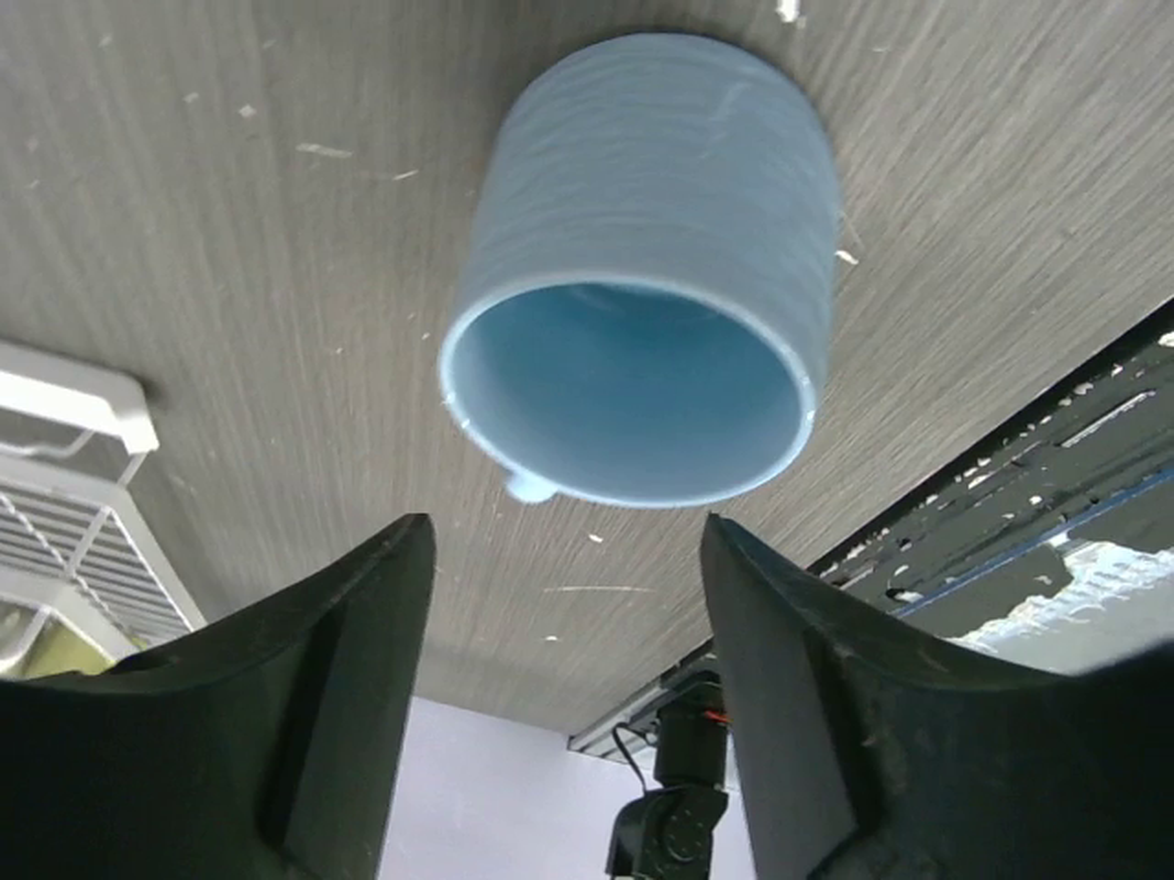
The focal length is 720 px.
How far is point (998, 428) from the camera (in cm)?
28.4
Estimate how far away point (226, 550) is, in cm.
55.0
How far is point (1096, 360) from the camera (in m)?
0.247
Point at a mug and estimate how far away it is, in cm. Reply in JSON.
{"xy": [631, 274], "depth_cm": 13.8}
